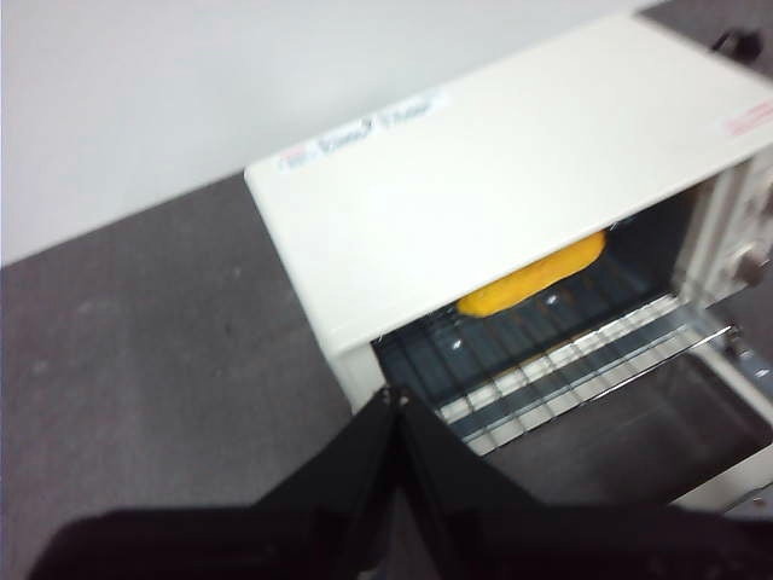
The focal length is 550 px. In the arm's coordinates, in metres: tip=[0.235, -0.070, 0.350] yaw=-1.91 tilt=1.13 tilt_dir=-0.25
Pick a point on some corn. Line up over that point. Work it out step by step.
Corn: at (532, 277)
Going straight down, the gripper lands: below the picture
Offset right in the picture ≈ 0.061 m
Offset up in the picture ≈ 0.201 m
Picture right, in the arm's axes = (cos(yaw), sin(yaw)) = (cos(-1.91), sin(-1.91)) = (-0.333, -0.943)
Picture up, in the arm's axes = (-sin(yaw), cos(yaw)) = (0.943, -0.333)
Move = offset right · picture right + offset up · picture up = 0.061 · (-0.333, -0.943) + 0.201 · (0.943, -0.333) = (0.169, -0.124) m
Goal = tip + move = (0.235, -0.070) + (0.169, -0.124) = (0.404, -0.194) m
Distance to move = √(0.169² + (-0.124)²) = 0.210 m
Lined up before the move (within 0.02 m)? 0.210 ≥ 0.02, so no
